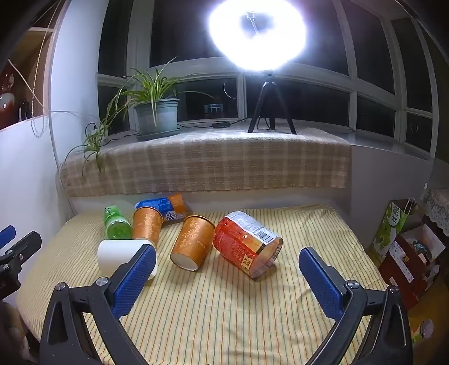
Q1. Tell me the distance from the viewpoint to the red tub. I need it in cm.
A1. 25.1 centimetres.

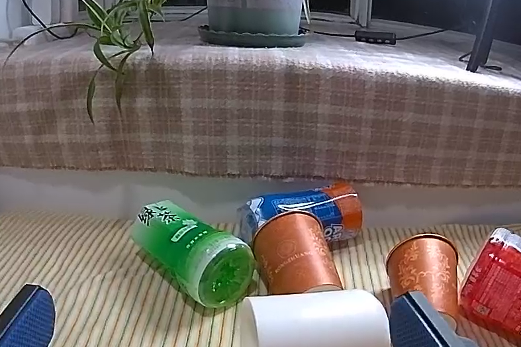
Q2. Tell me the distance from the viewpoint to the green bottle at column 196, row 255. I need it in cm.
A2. 33.8 centimetres.

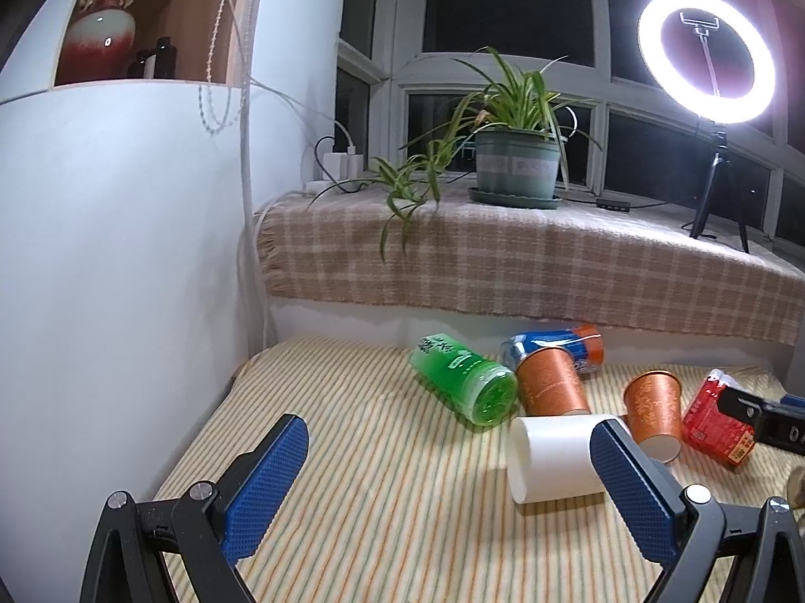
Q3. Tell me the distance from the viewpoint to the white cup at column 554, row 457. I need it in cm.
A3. 23.4 centimetres.

